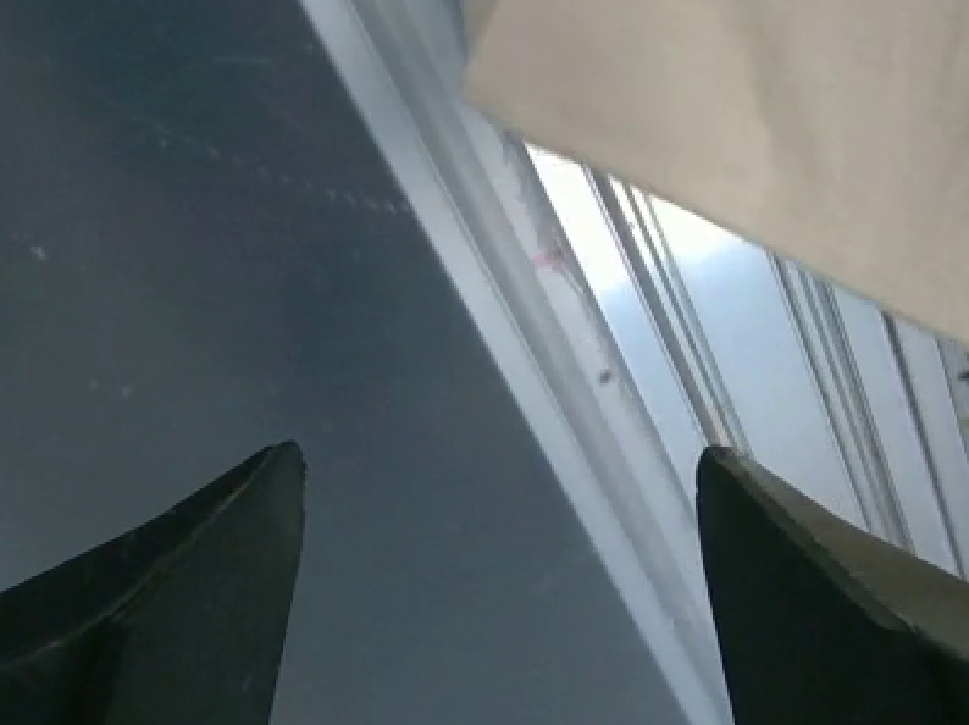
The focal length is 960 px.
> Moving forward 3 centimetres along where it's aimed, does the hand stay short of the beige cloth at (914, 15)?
yes
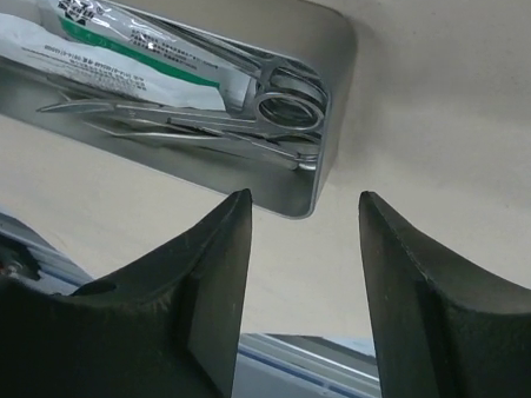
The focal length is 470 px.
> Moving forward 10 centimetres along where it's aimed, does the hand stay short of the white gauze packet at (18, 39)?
no
